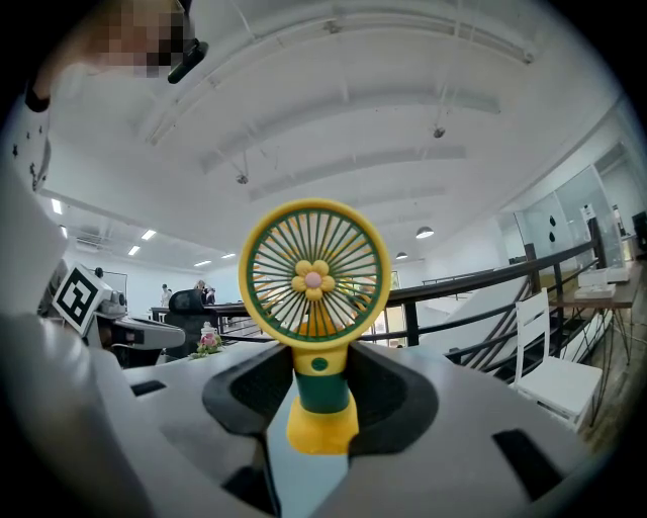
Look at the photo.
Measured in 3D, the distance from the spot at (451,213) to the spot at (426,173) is 5.6 feet.
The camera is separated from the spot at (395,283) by 20.0 feet.
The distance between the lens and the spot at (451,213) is 12.7 feet.
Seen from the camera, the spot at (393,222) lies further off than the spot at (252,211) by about 4.0 feet.
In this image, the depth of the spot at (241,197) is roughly 11.1 feet.
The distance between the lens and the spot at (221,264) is 19.8 feet.
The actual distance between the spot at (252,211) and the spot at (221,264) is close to 11.7 feet.
